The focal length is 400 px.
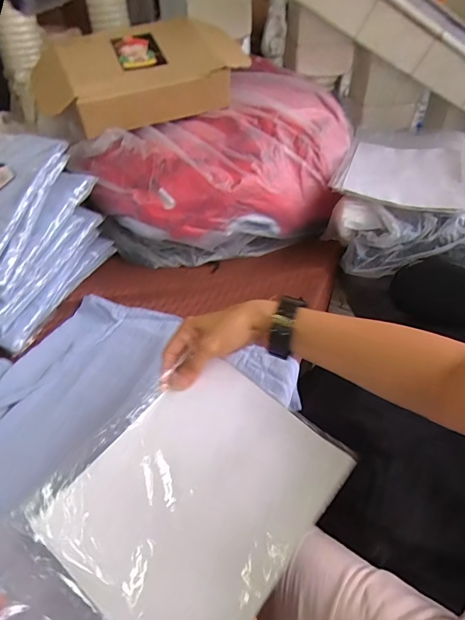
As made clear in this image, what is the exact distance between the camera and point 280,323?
0.44m

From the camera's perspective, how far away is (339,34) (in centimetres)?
83.6

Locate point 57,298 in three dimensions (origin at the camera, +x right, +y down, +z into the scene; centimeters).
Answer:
(-29.7, -2.0, 68.0)

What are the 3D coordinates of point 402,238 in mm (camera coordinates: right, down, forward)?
(301, -126, 712)

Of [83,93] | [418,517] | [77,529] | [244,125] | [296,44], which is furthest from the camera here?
[296,44]

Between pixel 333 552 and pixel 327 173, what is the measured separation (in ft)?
2.05

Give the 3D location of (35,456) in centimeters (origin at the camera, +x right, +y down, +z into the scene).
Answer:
(-25.1, 18.7, 51.3)

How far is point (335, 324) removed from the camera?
0.43 meters

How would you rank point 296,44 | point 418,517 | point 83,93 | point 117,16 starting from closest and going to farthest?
point 418,517
point 83,93
point 117,16
point 296,44

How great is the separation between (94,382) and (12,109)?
64.8cm

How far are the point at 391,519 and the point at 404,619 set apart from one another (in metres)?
0.10

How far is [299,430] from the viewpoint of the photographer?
441 millimetres

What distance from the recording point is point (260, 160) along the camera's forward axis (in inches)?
27.34

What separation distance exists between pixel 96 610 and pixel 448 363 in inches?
14.99

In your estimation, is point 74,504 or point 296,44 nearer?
point 74,504

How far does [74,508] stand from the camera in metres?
0.38

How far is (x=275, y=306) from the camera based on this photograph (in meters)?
0.45

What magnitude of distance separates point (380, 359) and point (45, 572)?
1.206 feet

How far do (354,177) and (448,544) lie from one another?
59.4 cm

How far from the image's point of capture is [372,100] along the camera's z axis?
94.6 cm

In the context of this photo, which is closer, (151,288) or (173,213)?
(173,213)

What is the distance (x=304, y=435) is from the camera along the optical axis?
439mm

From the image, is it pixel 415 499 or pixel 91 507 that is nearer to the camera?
pixel 91 507
